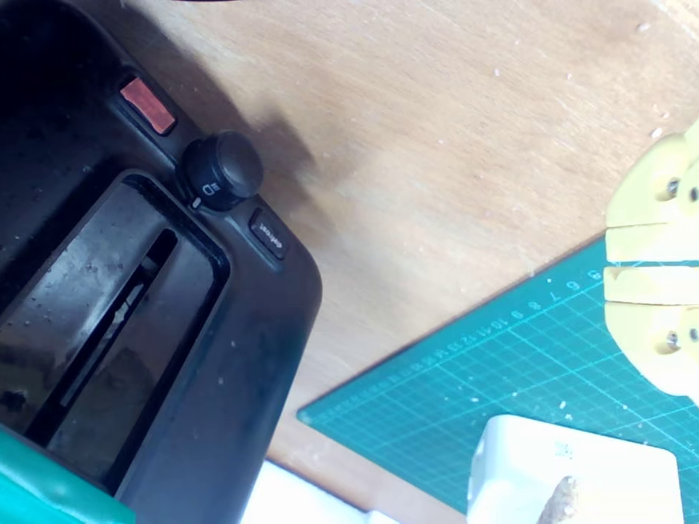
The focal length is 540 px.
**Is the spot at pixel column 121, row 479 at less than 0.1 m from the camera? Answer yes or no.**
no

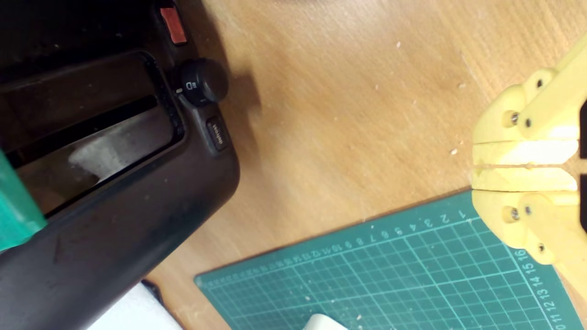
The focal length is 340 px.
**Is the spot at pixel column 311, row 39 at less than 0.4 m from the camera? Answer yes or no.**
yes

